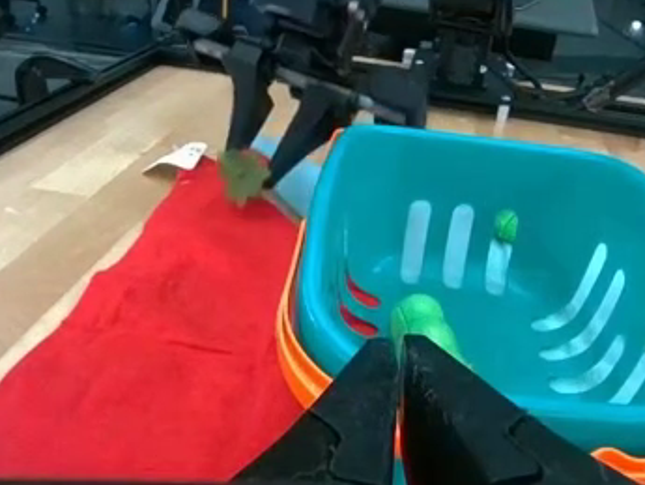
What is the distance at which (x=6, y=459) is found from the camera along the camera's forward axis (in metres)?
0.234

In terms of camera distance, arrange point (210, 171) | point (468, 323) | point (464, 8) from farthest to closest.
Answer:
point (464, 8) → point (210, 171) → point (468, 323)

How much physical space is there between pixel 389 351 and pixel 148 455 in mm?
183

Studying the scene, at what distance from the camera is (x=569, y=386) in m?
0.297

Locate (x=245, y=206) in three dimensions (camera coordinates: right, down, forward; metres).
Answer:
(-0.053, -0.025, 0.428)

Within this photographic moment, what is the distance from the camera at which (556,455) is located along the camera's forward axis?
0.202ft

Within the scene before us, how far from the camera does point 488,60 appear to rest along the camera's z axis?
0.699 metres

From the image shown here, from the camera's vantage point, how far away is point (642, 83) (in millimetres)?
673

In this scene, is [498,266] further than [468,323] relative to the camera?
Yes

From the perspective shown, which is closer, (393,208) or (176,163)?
(393,208)

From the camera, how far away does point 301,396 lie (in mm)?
178

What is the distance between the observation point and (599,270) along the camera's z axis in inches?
12.67

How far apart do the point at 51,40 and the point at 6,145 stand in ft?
11.723

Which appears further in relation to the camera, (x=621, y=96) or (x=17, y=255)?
(x=621, y=96)

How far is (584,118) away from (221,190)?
44.6cm

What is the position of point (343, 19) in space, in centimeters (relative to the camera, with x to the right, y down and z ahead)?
(1.3, -13.5, 37.0)

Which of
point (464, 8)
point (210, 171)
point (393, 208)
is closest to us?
point (393, 208)

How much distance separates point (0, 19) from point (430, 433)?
423.0 centimetres

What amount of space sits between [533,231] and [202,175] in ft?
0.805

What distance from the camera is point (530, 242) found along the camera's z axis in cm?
36.4

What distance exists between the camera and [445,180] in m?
0.359

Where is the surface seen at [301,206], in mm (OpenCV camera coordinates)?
(-15, -25, 439)

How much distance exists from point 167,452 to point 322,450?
8.10 inches
